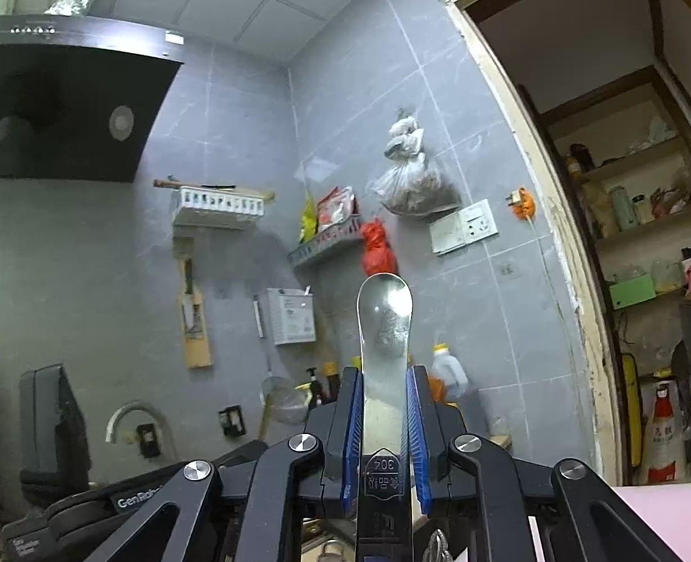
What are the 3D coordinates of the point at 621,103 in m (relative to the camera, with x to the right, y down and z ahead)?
(1.558, -1.054, 1.316)

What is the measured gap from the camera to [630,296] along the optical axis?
127.4 centimetres

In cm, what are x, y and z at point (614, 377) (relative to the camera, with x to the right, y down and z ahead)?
(56.5, 20.5, 54.8)

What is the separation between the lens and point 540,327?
0.641 m

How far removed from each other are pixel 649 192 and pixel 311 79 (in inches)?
71.73

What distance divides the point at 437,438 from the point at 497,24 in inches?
72.82

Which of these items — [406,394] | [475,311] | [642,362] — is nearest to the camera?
[406,394]

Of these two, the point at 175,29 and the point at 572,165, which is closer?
the point at 175,29

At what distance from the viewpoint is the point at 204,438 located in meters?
0.749

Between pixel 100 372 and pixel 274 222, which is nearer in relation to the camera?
pixel 100 372

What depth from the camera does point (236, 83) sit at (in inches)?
45.37

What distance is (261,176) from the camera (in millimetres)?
1122

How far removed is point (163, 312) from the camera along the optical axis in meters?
0.786

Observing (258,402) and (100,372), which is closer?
(100,372)

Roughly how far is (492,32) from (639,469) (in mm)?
2313

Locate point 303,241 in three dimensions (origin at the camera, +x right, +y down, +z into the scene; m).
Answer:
(-0.130, -0.122, 1.055)

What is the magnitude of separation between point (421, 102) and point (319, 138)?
0.445 m

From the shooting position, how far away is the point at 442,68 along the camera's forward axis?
2.633 ft

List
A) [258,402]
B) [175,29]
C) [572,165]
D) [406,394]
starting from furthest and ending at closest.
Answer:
[572,165], [175,29], [258,402], [406,394]

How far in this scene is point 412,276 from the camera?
34.77 inches

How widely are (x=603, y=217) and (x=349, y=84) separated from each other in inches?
58.11

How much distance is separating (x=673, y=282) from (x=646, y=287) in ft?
0.653

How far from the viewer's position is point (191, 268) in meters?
0.869
